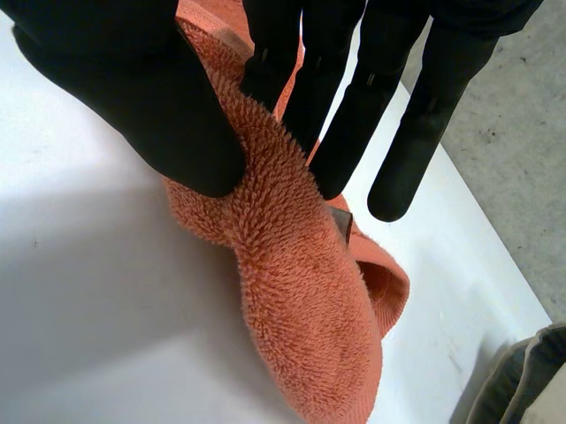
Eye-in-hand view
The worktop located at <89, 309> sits 13 cm from the camera.
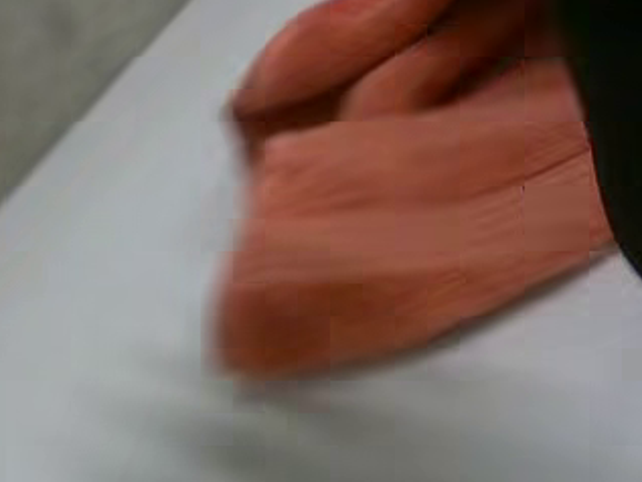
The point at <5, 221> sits 60 cm from the camera.
